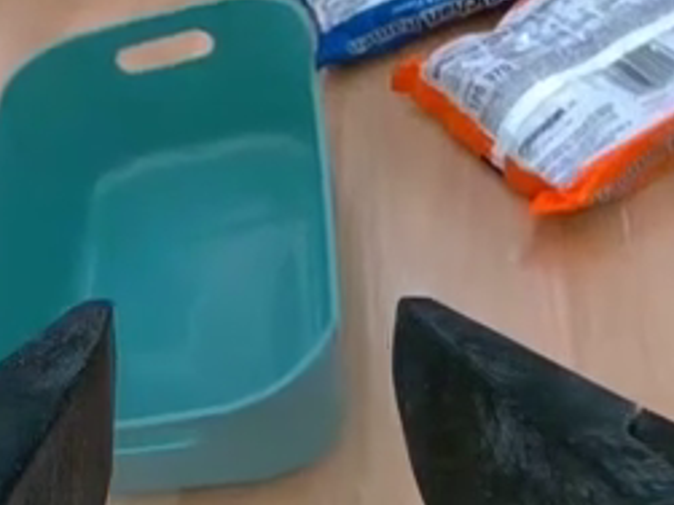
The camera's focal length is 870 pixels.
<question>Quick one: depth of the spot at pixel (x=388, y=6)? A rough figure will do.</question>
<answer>About 17 inches.</answer>
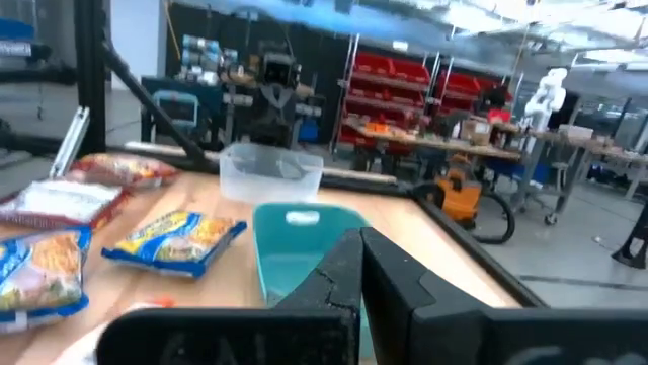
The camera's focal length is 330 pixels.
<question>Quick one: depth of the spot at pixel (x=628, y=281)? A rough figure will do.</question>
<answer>About 101 inches.</answer>
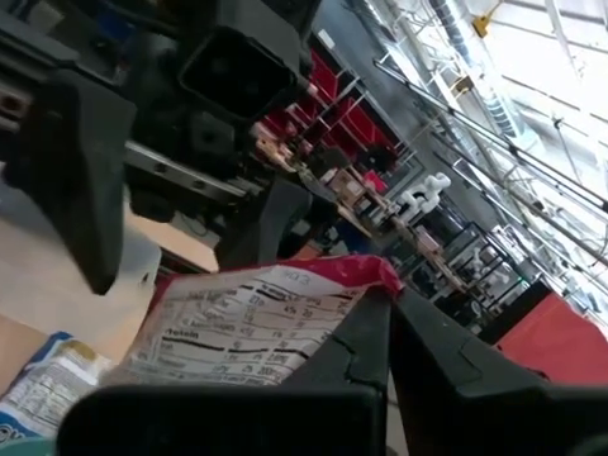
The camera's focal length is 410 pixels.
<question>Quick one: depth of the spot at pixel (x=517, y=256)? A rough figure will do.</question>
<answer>About 185 inches.</answer>
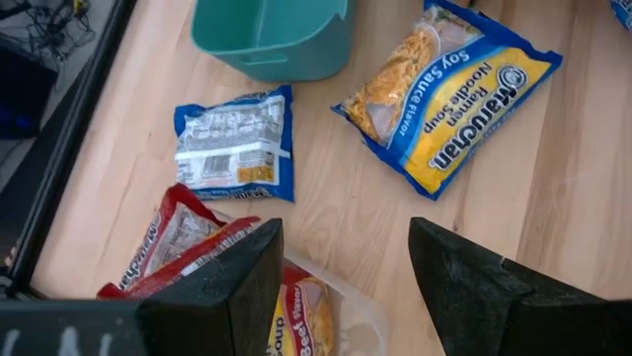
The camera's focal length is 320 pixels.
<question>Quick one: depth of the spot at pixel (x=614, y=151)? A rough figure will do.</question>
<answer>About 9 inches.</answer>
